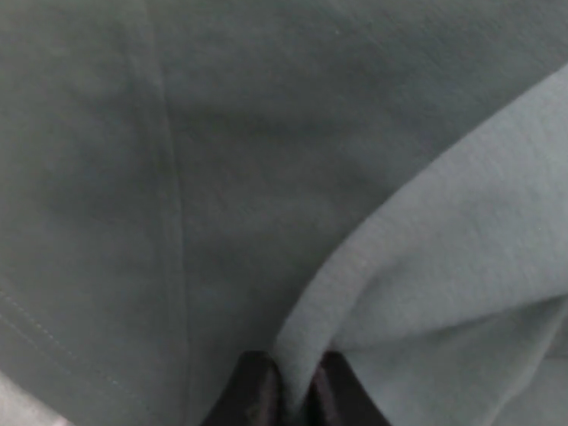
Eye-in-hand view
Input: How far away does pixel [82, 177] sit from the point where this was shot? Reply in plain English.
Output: Somewhere near 194 mm.
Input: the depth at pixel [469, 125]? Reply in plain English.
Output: Approximately 182 mm.
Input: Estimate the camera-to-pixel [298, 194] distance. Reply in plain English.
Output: 192 mm.
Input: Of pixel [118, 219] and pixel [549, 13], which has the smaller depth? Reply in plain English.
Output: Pixel [549, 13] is closest.
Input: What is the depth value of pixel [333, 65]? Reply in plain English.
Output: Close to 179 mm.
